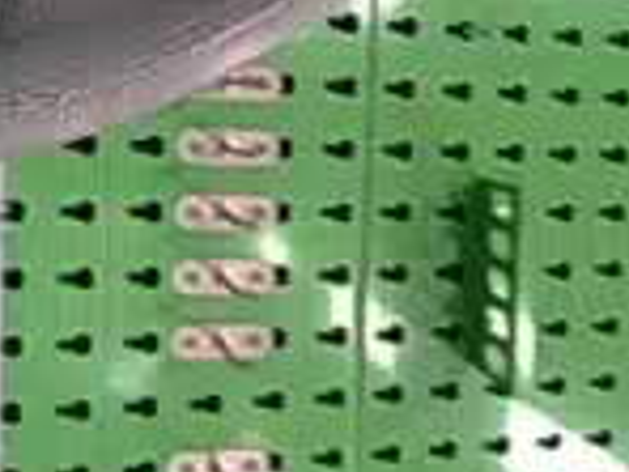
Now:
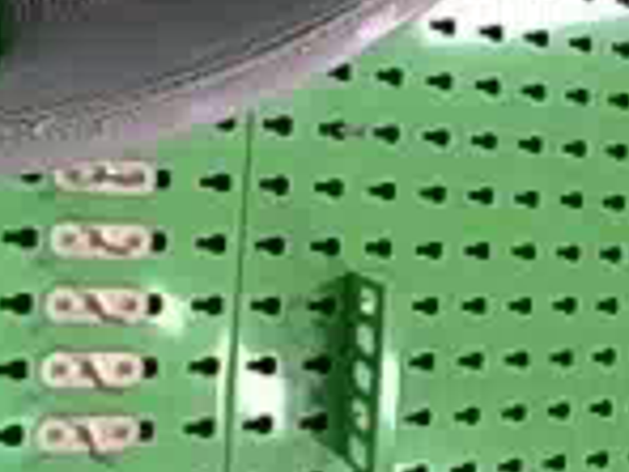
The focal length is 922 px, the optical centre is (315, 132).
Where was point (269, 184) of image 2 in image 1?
[395, 88]
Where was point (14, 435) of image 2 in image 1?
[150, 342]
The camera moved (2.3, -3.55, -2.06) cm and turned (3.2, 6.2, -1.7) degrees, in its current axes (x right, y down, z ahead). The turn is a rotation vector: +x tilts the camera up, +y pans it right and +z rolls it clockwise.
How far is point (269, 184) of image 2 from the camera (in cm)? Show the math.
Same point in image 1: (395, 88)
Lens distortion: small
With the camera's turn undone = (395, 88) rotated by (-3.2, -6.2, 1.7) degrees = (295, 141)
Parallax in y = 141 - 184 = -43 px
Pixels from centre = 141 - 132 = 9 px
Depth = (focal length · move down - pixels from centre · move ahead) / parallax = (922 · (-3.55) - 9 · (-2.06)) / (-43) = (-3273.1 - (-18.54)) / (-43) = -3254.56 / (-43) = 75.7 cm
